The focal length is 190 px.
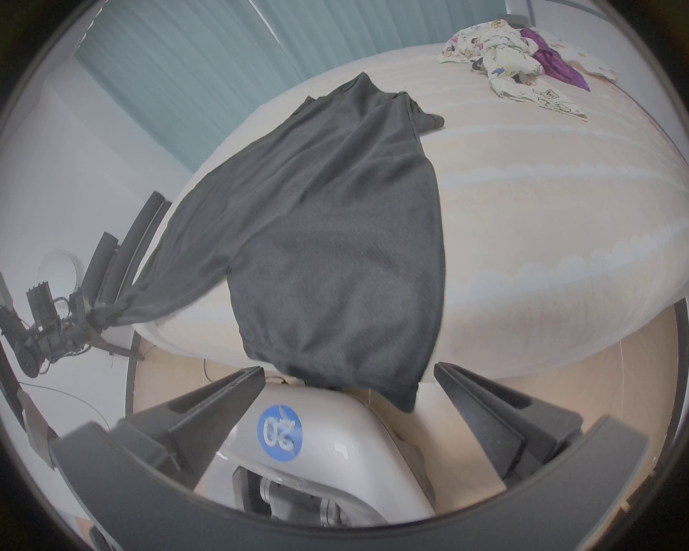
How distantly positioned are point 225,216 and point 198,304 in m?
0.119

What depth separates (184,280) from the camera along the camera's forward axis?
0.209 m

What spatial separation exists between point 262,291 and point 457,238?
0.137 metres

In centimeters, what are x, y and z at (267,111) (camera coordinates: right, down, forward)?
(-33.0, -70.5, 59.9)

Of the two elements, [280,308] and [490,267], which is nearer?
[490,267]

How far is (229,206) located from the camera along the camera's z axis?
23.3 centimetres

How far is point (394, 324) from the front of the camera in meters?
0.089

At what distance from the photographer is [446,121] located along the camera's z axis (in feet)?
0.477

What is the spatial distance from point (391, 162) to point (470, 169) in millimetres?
62

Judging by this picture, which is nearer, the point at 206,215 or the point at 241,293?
the point at 241,293

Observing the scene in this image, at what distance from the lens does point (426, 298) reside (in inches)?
3.38

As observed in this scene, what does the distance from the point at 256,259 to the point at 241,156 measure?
1.055ft

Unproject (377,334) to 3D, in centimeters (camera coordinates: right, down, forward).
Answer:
(1.7, 3.0, 9.4)

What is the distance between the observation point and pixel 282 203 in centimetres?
17.2

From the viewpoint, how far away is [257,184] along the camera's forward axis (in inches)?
8.60

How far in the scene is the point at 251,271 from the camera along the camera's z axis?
0.493ft

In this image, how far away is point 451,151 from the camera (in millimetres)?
123

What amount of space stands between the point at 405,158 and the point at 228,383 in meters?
0.182

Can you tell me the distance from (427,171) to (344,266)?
91mm

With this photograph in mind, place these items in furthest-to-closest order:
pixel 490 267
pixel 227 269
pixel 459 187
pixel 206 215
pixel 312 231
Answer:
pixel 206 215 > pixel 227 269 > pixel 312 231 > pixel 459 187 > pixel 490 267

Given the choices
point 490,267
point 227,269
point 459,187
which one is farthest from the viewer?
point 227,269

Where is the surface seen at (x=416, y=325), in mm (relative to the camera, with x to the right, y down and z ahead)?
(35, 24, 85)

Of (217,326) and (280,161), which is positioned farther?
(280,161)
